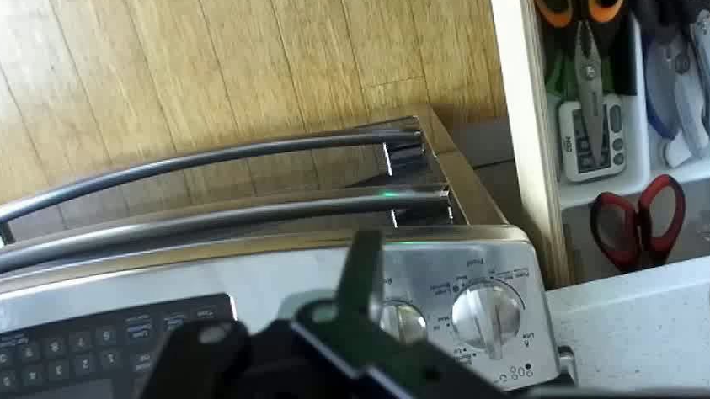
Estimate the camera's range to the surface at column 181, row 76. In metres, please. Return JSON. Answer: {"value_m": 1.305}
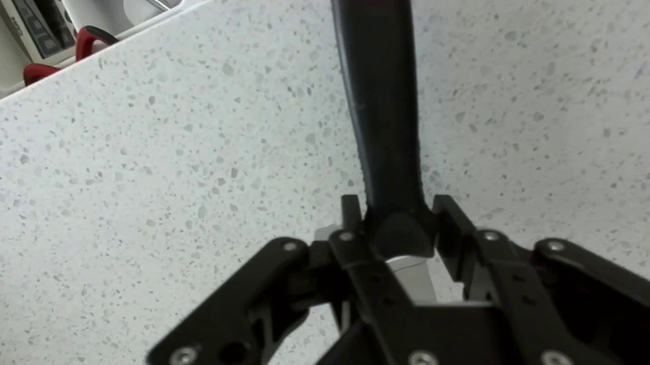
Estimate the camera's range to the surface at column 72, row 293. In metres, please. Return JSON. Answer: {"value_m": 0.211}
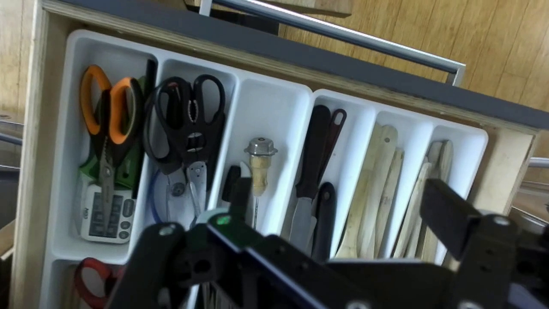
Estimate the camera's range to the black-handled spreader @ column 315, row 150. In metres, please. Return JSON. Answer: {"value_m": 0.449}
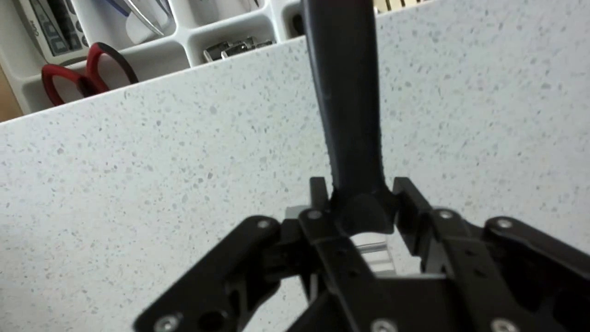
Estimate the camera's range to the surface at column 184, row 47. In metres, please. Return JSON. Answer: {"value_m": 0.342}
